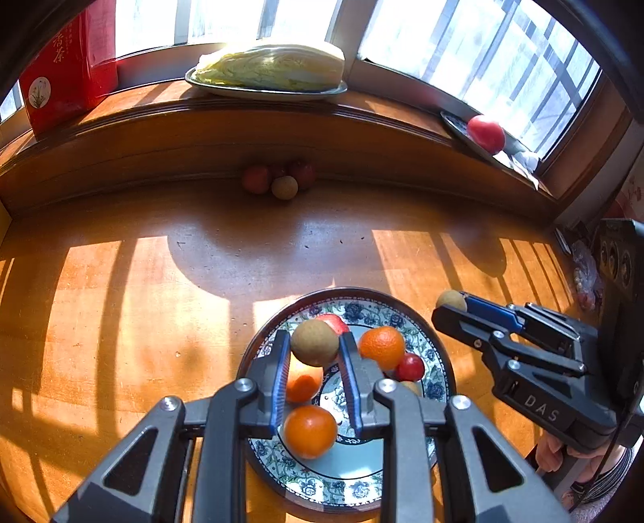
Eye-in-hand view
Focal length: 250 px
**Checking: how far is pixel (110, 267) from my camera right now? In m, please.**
I'd say 0.174 meters.

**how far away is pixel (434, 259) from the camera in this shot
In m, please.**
Its depth is about 0.268 meters.

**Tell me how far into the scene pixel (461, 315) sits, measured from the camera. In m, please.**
I'd estimate 0.130 meters.

